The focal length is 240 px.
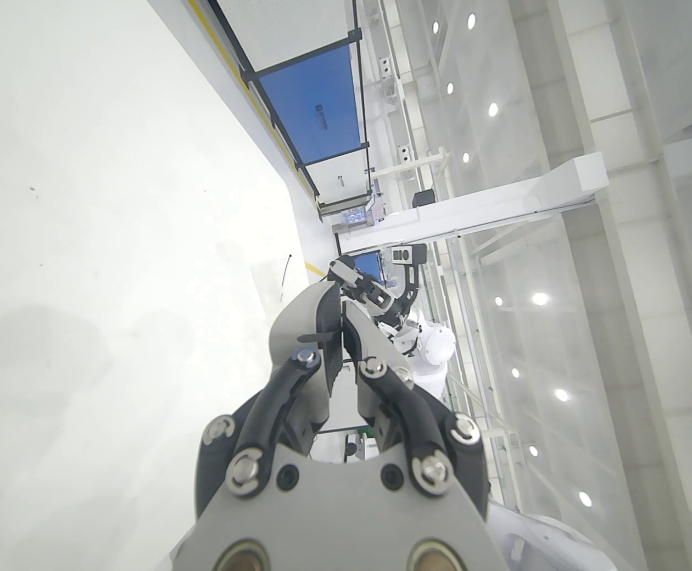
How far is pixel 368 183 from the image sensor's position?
2787 mm

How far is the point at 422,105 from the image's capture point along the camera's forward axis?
433.8 cm

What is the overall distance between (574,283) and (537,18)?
9.544ft

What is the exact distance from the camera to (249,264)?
0.42 meters

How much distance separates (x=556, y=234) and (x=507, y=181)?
3.107 feet

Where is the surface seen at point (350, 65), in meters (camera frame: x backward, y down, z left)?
(-1.519, -1.353, -0.018)

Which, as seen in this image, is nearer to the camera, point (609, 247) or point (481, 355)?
point (609, 247)

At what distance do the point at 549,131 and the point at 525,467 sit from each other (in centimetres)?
490.6

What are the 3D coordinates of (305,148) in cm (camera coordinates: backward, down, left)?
(-207.7, -116.9, 35.3)

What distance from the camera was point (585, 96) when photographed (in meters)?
2.48

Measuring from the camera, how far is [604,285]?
8.913ft

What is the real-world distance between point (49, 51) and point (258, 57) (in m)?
1.69

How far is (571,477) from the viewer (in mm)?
3371

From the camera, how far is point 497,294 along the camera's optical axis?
4085 millimetres

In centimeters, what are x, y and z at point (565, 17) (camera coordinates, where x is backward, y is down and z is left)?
(-246.4, -255.8, -207.6)

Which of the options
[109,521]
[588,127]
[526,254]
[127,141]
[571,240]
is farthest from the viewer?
[526,254]

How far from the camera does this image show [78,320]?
15.7 cm

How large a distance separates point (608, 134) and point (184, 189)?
3.69 metres

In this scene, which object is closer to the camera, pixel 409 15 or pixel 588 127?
pixel 588 127

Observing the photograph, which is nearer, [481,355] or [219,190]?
[219,190]

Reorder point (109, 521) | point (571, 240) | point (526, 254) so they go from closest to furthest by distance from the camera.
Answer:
point (109, 521) → point (571, 240) → point (526, 254)

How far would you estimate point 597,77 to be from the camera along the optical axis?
2.46 metres

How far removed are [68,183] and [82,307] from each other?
9.1cm
